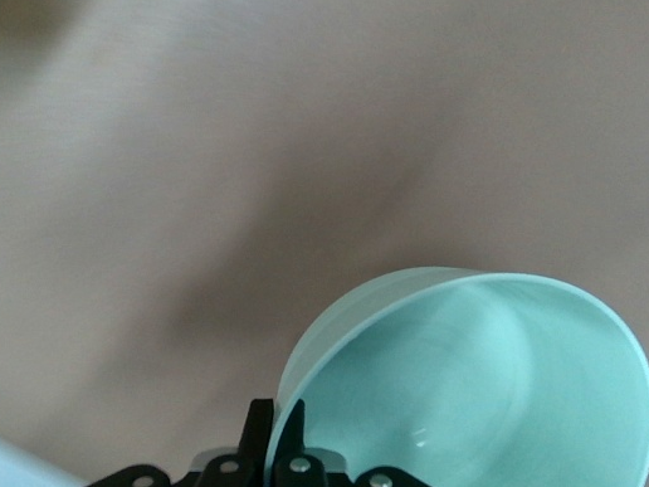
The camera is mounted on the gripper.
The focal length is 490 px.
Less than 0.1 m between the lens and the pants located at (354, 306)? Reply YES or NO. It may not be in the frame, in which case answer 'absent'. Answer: absent
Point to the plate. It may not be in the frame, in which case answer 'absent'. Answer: absent
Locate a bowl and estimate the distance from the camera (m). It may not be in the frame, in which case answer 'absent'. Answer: (491, 403), 0.192 m
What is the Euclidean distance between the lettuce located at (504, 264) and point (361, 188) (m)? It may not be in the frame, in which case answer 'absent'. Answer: absent
